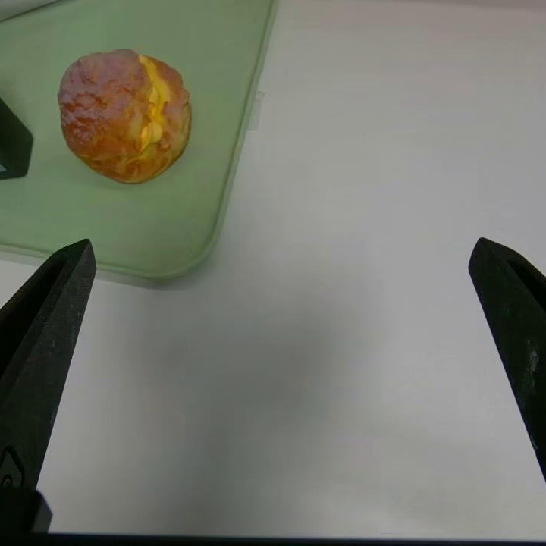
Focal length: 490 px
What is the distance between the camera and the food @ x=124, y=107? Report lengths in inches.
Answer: around 10.3 inches
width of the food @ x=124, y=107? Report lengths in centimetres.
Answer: around 7.4 centimetres
